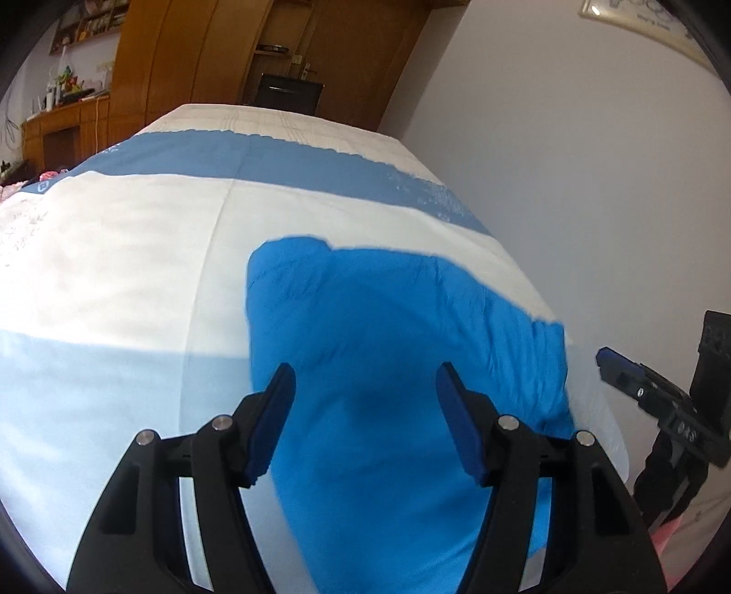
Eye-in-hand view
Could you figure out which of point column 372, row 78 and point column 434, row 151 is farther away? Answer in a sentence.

It would be point column 372, row 78.

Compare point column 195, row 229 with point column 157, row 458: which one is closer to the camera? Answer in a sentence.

Point column 157, row 458 is closest.

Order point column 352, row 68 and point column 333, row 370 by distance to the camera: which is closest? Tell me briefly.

Should be point column 333, row 370.

